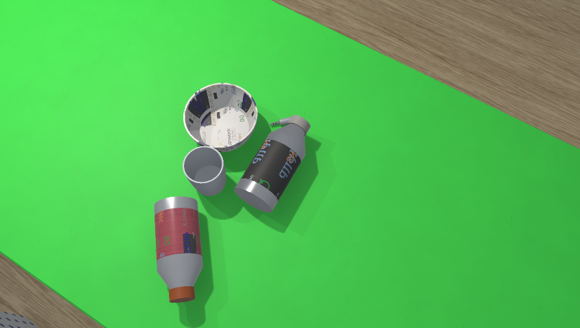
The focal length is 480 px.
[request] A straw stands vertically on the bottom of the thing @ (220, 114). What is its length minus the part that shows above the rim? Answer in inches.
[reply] 1.6 inches
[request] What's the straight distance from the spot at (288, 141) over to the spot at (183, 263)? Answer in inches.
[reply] 7.8 inches
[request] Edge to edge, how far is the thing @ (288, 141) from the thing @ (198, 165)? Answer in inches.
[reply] 0.8 inches
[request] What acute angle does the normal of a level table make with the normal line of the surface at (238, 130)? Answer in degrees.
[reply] 0 degrees
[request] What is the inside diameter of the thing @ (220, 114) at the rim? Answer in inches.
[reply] 3.8 inches
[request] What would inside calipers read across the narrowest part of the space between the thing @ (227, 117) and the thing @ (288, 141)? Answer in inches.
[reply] 0.8 inches
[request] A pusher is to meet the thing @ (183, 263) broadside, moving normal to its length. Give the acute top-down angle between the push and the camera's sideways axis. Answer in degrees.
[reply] 8 degrees
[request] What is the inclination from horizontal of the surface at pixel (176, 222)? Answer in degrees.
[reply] 9 degrees
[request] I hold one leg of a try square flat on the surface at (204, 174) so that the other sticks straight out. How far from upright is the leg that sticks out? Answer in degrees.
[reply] 0 degrees
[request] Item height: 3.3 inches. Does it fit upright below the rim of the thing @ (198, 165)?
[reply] no
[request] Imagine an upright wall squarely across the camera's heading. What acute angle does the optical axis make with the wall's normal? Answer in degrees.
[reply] 66 degrees
